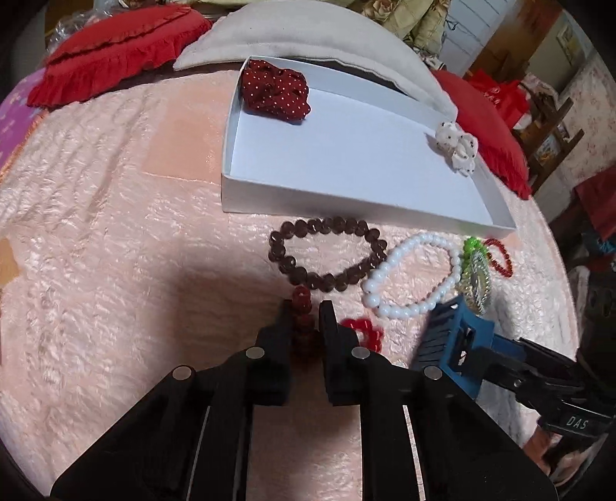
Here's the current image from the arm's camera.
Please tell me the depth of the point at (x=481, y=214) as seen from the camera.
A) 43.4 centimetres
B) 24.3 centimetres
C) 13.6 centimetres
B
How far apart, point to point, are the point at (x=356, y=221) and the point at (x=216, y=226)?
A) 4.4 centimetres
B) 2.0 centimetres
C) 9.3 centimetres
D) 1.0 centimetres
C
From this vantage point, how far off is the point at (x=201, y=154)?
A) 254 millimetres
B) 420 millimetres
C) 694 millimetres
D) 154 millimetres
D
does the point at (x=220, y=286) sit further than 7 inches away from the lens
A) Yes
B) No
B
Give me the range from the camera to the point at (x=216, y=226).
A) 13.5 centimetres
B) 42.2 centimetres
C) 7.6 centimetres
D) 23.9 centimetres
A
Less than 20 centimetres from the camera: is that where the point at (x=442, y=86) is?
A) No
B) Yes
A
